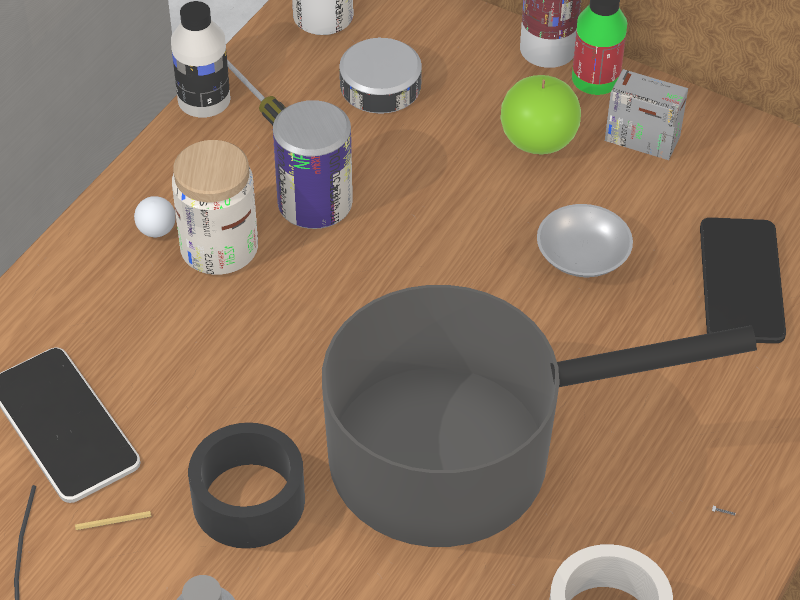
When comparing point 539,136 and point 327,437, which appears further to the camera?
point 539,136

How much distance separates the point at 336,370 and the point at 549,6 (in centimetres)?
50.9

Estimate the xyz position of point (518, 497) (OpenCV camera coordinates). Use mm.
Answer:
(100, 167, 1592)

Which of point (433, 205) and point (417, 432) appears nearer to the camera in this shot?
point (417, 432)

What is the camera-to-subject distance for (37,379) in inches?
67.21

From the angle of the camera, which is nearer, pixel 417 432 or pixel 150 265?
pixel 417 432

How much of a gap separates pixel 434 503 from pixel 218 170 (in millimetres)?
390

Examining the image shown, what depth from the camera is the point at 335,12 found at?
199.0 centimetres

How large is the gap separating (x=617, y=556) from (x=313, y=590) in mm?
256

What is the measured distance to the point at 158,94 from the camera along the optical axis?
8.078 feet

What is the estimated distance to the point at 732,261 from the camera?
1.80 meters

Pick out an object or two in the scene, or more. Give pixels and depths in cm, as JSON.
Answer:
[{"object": "bottle", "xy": [599, 47], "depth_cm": 191.0}, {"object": "phone", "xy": [742, 277], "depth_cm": 179.0}]

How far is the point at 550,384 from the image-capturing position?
160.9cm

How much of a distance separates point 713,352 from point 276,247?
0.47m

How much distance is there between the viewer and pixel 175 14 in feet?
10.90

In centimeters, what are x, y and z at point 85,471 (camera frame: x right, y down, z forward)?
(-27.5, 15.0, 164.3)

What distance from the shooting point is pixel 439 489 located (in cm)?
153.3

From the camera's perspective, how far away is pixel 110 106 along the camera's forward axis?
236.6 centimetres
